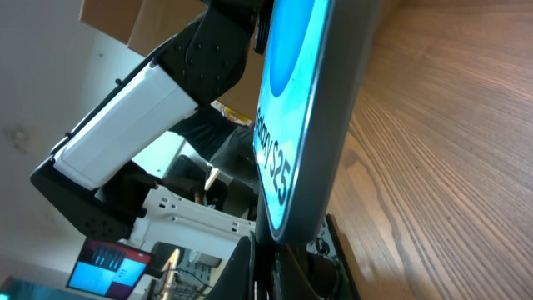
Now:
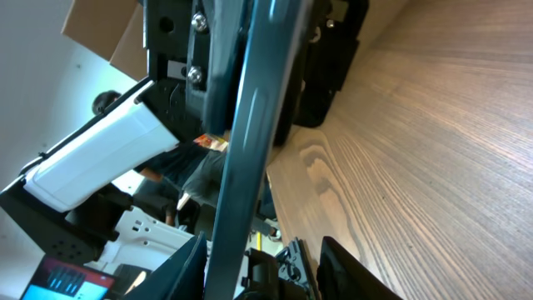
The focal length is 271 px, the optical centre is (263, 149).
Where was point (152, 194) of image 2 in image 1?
[180, 177]
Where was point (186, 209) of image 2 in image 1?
[214, 190]
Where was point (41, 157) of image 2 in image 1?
[67, 136]
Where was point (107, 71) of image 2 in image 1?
[128, 57]
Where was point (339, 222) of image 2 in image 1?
[368, 195]
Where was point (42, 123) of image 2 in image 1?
[74, 113]
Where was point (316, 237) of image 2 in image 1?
[345, 212]
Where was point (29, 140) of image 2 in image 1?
[64, 130]
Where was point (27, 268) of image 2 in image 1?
[74, 248]
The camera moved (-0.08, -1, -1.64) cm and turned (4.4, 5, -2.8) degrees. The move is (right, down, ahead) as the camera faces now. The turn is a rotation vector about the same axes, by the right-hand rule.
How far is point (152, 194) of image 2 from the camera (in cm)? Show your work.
In image 1: (180, 177)
Lens distortion: small
Corrected for the turn = (180, 177) rotated by (-4.4, -5, 2.8) degrees = (150, 195)
Shift in x = 150 - 152 = -2 px, too small to triangulate
Depth by eye: about 269.8 cm
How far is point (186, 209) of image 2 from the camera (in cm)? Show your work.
In image 1: (214, 190)
Lens distortion: small
Corrected for the turn = (214, 190) rotated by (-4.4, -5, 2.8) degrees = (186, 210)
Shift in y = 210 - 209 = 1 px, too small to triangulate
Depth by eye: about 244.0 cm
